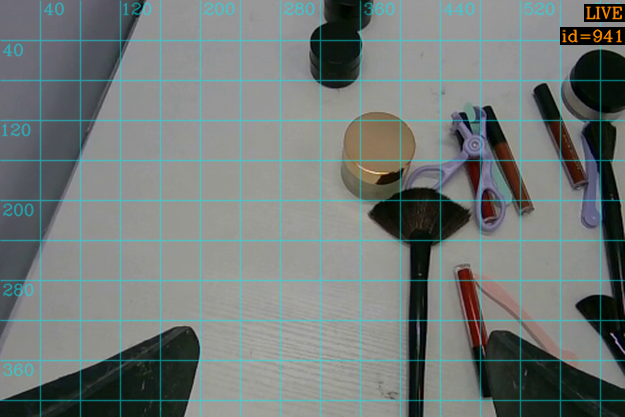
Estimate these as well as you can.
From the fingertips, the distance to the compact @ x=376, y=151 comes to 24.9 cm.
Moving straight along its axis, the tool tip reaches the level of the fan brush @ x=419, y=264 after 17.3 cm.
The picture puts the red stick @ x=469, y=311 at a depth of 37.7 cm.
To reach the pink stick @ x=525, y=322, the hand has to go right.
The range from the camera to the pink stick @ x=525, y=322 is 38.4 cm.
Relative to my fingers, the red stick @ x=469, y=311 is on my right.
